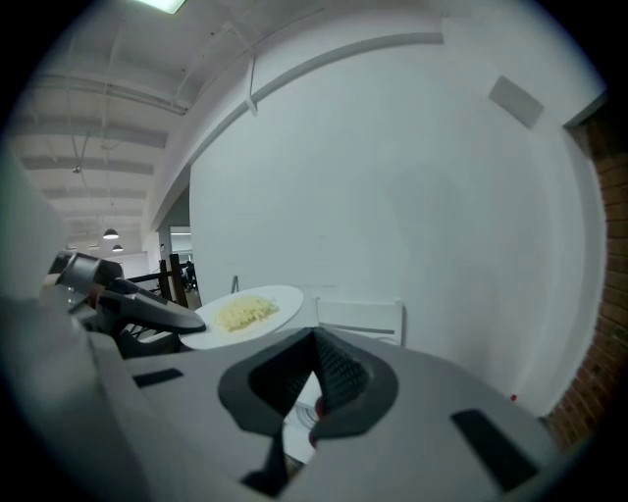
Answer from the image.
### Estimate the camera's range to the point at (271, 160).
661 mm.

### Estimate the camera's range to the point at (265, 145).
673 mm.

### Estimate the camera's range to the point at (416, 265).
435 mm.

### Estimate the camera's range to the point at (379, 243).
487 mm.

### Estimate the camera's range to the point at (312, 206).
587 mm.

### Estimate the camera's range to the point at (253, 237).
761 mm.

